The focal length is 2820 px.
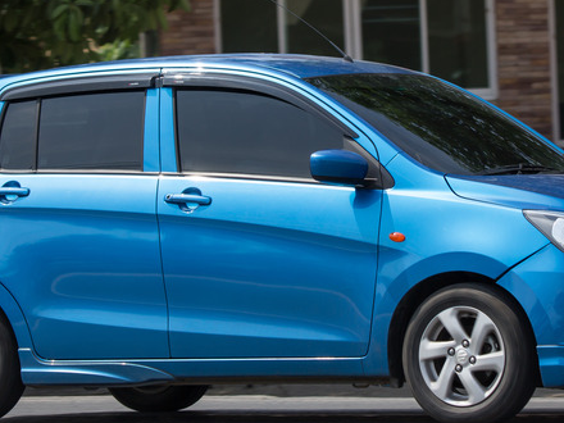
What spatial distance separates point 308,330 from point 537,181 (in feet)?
4.07

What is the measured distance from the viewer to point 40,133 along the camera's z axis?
14.5 m

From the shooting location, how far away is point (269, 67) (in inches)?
534

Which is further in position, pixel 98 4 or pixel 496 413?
pixel 98 4

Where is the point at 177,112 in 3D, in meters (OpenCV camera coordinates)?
(-0.51, -0.48, 13.76)

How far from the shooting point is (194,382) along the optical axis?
44.1 ft

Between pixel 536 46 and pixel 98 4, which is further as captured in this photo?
pixel 536 46

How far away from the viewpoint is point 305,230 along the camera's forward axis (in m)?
12.7

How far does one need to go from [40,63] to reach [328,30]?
11178 millimetres

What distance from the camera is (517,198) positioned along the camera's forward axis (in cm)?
1203

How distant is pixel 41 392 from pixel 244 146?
6.45 meters

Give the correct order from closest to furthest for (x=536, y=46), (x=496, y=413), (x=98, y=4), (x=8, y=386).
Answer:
(x=496, y=413), (x=8, y=386), (x=98, y=4), (x=536, y=46)

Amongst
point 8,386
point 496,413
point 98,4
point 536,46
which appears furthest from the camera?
point 536,46

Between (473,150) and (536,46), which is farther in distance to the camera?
(536,46)

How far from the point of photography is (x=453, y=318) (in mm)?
12151

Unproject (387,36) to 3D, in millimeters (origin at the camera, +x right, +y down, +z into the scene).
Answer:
(1197, -1981, 31937)

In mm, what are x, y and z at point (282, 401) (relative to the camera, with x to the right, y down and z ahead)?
(4, 1175, 17452)

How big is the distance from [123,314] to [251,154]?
1037 millimetres

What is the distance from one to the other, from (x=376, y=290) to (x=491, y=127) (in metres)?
1.97

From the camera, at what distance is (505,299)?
12.0 meters

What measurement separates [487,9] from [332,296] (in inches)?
766

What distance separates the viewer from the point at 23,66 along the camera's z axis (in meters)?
20.7

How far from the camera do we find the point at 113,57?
36.0 m
